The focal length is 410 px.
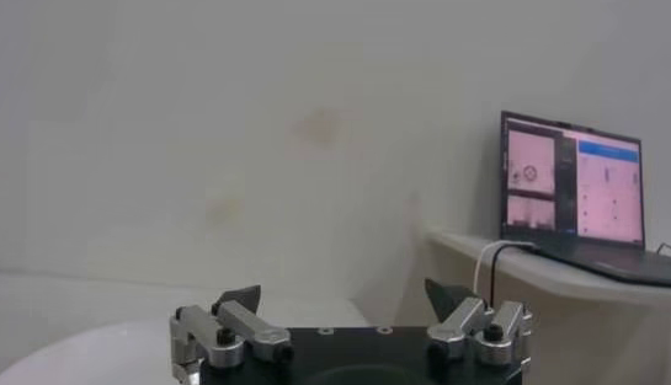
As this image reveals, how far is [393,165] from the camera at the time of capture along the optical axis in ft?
2.581

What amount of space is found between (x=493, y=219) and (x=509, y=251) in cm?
23.3

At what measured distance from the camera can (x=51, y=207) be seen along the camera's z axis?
2.123 ft

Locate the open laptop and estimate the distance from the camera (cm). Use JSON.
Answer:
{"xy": [573, 192], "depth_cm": 82.4}

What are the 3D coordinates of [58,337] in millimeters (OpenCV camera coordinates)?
(-329, 172, 468)

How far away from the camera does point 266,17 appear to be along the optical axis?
2.327 ft

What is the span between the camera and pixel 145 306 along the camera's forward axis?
23.25 inches

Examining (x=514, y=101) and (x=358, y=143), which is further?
(x=514, y=101)

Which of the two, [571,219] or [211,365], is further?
[571,219]

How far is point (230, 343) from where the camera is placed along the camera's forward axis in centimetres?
14.3

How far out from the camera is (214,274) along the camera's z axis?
0.717m

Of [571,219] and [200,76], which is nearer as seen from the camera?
[200,76]

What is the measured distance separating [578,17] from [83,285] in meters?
1.083

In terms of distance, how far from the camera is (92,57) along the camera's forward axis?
65.1cm

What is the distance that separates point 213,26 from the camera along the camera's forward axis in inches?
27.14

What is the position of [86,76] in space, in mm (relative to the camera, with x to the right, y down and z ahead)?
(-408, -189, 653)

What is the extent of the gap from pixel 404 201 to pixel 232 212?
329 millimetres

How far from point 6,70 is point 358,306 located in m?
0.723
